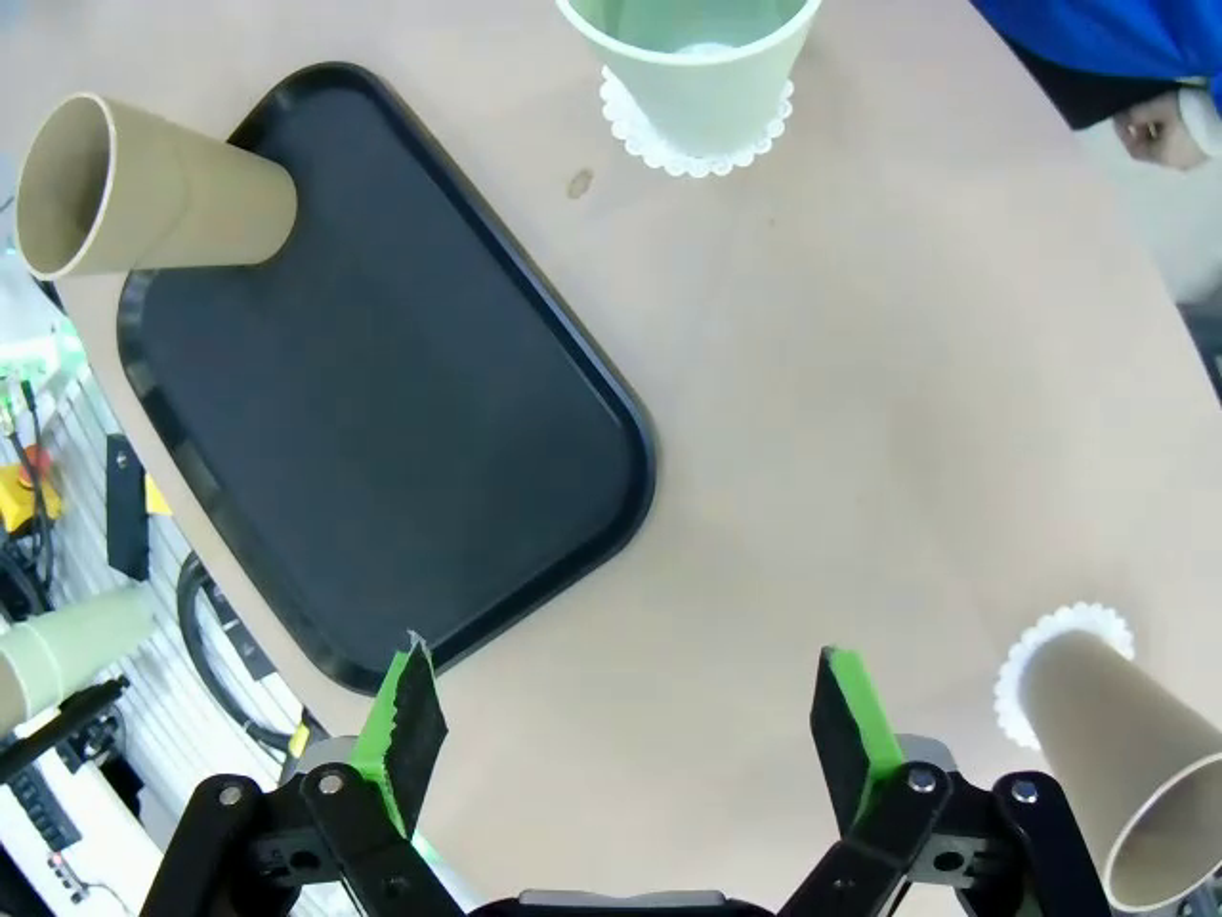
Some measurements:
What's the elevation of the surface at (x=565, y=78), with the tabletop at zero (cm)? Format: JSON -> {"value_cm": 0.0}
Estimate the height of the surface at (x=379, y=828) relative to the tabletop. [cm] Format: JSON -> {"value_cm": 28.3}
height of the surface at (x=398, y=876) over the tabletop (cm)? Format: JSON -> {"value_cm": 29.1}
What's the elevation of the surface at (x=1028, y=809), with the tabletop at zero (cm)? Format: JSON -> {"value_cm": 27.0}
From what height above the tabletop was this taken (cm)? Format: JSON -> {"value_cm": 34.8}
